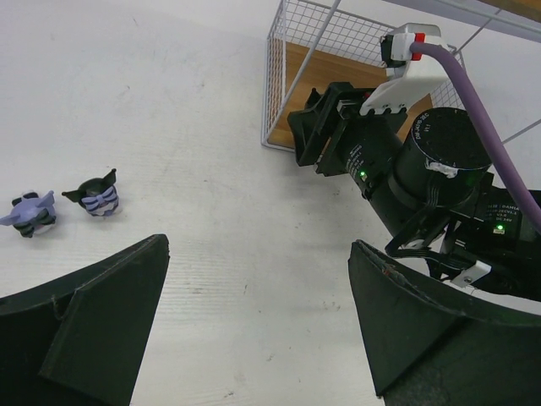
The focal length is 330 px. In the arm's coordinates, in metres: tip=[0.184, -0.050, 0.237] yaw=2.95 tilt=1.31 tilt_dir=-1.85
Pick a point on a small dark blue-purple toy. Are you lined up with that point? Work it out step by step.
Small dark blue-purple toy: at (32, 216)
Spot straight below the gripper: (202, 305)
Error right in the image ≈ -0.164 m
Error up in the image ≈ 0.066 m
Image right, in the arm's axes = (cos(yaw), sin(yaw)) = (cos(2.95), sin(2.95)) = (-0.982, 0.190)
Image up, in the arm's axes = (-sin(yaw), cos(yaw)) = (-0.190, -0.982)
Move = error right × image right + error up × image up = -0.164 × (-0.982, 0.190) + 0.066 × (-0.190, -0.982) = (0.149, -0.096) m
New position = tip + move = (0.184, -0.050) + (0.149, -0.096) = (0.333, -0.146) m
Length of the move = √(0.149² + (-0.096)²) = 0.177 m
Lined up (within 0.02 m)? 0.177 ≥ 0.02, so no
